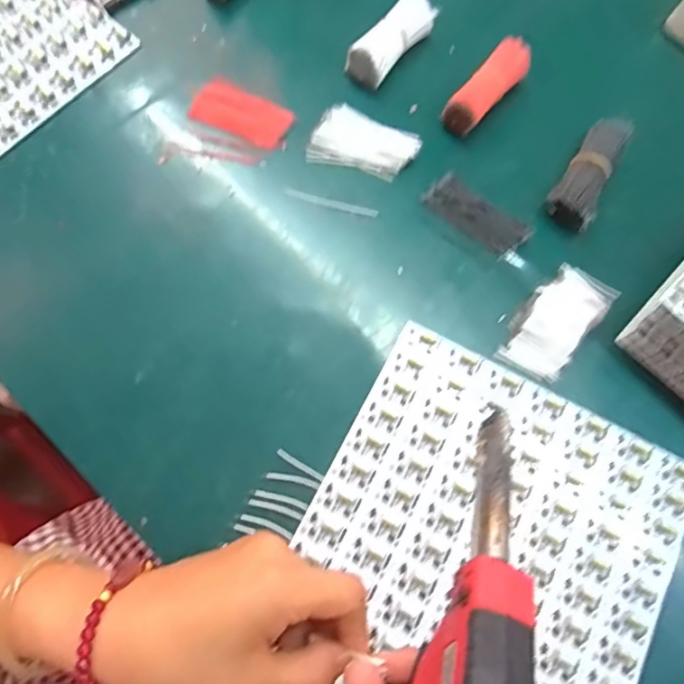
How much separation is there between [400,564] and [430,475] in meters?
0.065

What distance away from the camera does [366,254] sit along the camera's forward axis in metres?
0.443

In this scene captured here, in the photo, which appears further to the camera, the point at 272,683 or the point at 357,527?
the point at 357,527

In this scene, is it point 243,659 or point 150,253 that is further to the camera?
point 150,253

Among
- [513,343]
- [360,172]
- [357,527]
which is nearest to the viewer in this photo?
[357,527]

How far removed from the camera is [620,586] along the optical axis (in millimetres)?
370

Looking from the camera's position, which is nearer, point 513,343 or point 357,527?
point 357,527

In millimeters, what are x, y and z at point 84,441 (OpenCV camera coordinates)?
(-189, 73, 392)

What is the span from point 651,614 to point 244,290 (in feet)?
1.226

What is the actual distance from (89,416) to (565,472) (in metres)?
0.356

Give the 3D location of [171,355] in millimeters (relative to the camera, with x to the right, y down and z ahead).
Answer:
(-133, 10, 413)

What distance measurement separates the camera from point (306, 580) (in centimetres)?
24.3

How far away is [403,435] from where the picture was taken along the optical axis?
0.396 metres

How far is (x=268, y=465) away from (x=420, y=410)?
119 mm

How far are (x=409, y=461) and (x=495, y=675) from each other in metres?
0.203

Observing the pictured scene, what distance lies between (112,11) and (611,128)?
0.462 meters

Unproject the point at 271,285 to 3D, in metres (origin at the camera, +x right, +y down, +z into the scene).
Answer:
(-0.057, -0.045, 0.426)

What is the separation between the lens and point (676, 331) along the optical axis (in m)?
0.382

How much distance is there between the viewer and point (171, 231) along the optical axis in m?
0.433

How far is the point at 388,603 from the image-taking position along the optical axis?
360 millimetres

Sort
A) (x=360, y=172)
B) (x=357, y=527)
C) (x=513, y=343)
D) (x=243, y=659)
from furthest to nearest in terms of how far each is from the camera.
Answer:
(x=360, y=172) > (x=513, y=343) > (x=357, y=527) > (x=243, y=659)

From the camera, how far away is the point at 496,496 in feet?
0.814

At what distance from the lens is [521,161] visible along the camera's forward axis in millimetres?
481
